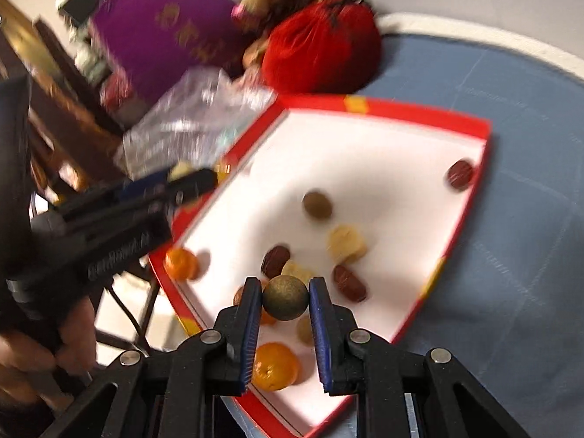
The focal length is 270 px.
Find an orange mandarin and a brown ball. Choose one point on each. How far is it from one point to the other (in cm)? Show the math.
Orange mandarin: at (274, 367), depth ≈ 14.3 cm
Brown ball: at (317, 205), depth ≈ 20.1 cm
Difference in the image plane ≈ 10.3 cm
Depth difference = 20.1 - 14.3 = 5.8 cm
Distance = √(difference in the image plane² + depth difference²) = √(10.3² + 5.8²) = 11.8 cm
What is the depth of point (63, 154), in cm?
31.9
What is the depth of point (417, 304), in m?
0.121
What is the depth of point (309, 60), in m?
0.261
